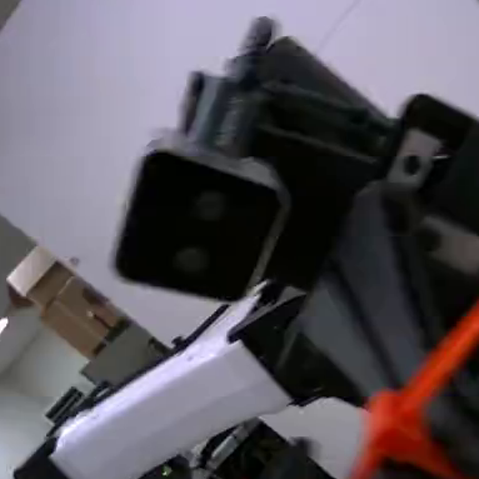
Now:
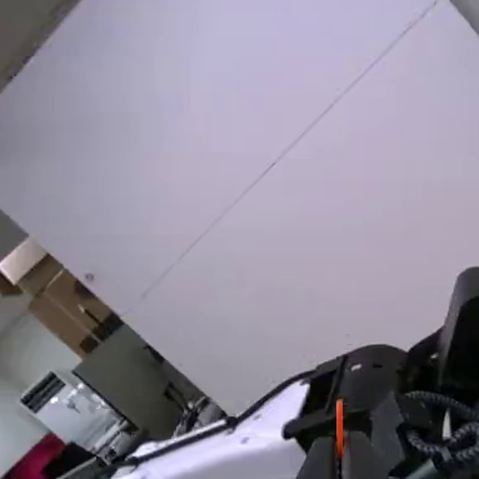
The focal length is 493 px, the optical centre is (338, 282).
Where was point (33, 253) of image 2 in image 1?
[40, 262]
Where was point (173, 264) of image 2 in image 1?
hidden
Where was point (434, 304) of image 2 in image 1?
hidden
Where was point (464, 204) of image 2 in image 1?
hidden
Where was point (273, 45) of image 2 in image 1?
[240, 4]
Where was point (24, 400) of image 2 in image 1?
[48, 415]
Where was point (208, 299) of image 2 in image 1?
hidden
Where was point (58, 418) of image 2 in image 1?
hidden
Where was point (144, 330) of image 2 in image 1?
[135, 312]
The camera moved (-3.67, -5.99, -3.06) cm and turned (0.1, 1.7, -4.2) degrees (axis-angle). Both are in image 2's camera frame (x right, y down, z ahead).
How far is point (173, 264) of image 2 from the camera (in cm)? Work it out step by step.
Same point in image 1: hidden, so can't triangulate
Estimated depth ≈ 84.7 cm
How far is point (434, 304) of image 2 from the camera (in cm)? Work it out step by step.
Same point in image 1: hidden, so can't triangulate
Estimated depth ≈ 88.1 cm
